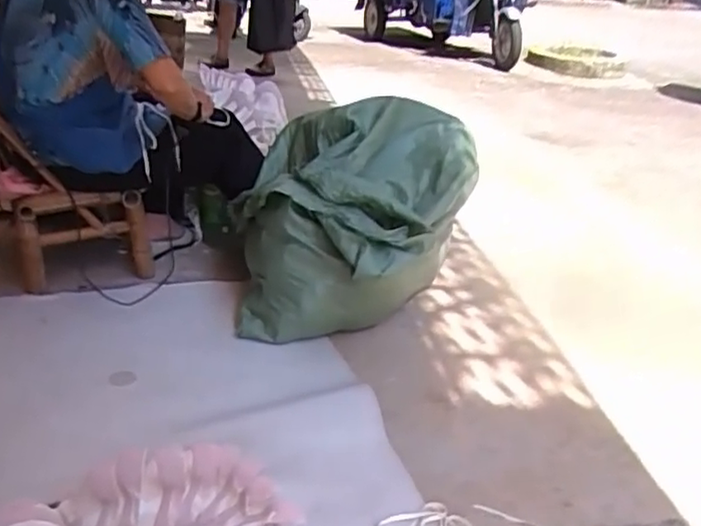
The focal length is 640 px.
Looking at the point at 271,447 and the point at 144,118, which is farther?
the point at 144,118

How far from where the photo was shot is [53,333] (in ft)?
4.61

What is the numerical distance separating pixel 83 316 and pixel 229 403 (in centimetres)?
46.7

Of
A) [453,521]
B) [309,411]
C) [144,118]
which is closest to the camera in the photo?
[453,521]

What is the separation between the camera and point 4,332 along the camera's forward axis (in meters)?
1.40

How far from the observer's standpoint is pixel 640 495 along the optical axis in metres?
1.08

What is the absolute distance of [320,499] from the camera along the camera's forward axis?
1011 mm

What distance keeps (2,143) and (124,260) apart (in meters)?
0.45

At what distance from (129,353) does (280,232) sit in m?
0.41

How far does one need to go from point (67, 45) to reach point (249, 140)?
19.50 inches

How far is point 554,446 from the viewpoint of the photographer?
1175 millimetres

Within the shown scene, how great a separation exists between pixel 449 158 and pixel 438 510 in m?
0.83

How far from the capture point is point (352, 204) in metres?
1.30

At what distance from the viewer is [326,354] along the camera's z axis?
54.26 inches

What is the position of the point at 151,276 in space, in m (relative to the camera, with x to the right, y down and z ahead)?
(-0.493, 0.034, 1.570)

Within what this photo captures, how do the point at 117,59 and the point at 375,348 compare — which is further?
the point at 375,348

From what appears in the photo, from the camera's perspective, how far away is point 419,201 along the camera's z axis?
4.899ft

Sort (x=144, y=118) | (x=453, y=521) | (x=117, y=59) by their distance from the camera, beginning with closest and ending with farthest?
(x=453, y=521)
(x=117, y=59)
(x=144, y=118)

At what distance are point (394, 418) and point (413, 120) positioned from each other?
0.73 meters

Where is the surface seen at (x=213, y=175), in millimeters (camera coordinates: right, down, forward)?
(-329, -207, 1533)

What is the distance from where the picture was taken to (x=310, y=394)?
3.989 feet

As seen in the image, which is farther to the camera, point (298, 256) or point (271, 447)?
point (298, 256)

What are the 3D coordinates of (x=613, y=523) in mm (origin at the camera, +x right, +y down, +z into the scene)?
(432, 429, 1036)
